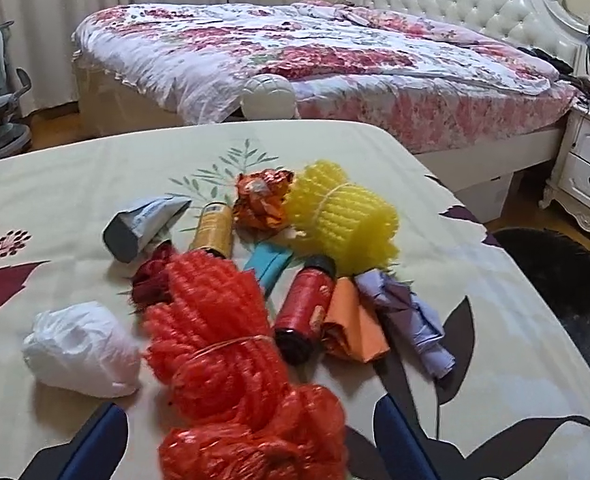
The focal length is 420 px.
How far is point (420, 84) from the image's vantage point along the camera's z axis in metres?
0.954

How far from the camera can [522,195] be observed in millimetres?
1894

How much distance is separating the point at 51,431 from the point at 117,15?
6.625 feet

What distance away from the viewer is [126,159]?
1.312 ft

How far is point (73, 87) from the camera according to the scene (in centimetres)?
250.8

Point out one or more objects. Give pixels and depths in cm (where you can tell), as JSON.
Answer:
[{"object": "crumpled orange plastic bag", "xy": [254, 471], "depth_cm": 11.9}, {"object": "white bag", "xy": [80, 348], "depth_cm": 15.8}, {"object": "orange foam net", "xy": [213, 317]}, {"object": "yellow foam net", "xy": [343, 218]}, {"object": "red can", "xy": [305, 303], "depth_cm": 21.2}, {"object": "gold can", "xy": [214, 228], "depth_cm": 26.1}]

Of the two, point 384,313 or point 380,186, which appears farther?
point 380,186

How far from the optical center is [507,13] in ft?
6.293

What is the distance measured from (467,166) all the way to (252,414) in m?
1.282

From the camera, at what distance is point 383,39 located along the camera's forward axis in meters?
1.331

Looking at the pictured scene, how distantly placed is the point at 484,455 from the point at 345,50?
962mm

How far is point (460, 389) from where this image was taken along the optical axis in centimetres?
20.3

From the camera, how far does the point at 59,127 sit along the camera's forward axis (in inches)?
92.23

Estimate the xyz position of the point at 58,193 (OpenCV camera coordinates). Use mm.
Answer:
(-214, -49, 340)

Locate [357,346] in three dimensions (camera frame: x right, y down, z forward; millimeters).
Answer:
(31, 52, 200)

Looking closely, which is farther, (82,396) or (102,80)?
(102,80)

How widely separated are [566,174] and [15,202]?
2.067 meters

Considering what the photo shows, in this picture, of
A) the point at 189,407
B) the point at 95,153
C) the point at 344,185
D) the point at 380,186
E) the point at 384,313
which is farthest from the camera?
the point at 95,153
